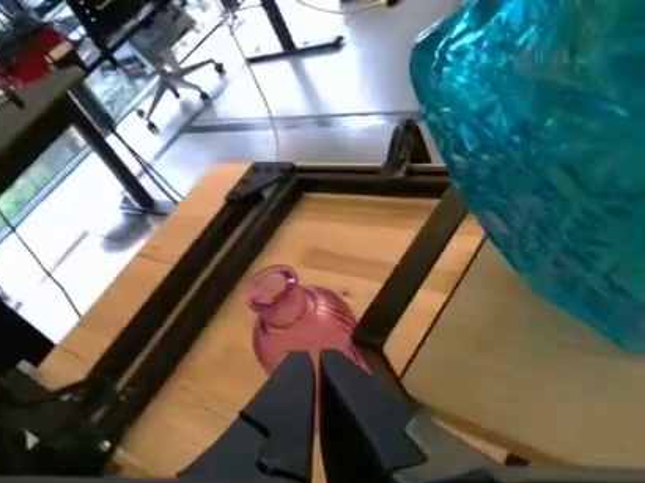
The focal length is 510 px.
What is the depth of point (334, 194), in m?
0.503
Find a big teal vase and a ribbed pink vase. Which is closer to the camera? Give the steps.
Big teal vase: pixel (589, 95), depth ~ 9.6 cm
Ribbed pink vase: pixel (305, 321), depth ~ 27.0 cm
Compare the depths: 9.6 < 27.0
Closer to the camera: big teal vase
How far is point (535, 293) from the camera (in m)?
0.164
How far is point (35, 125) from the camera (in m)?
0.728
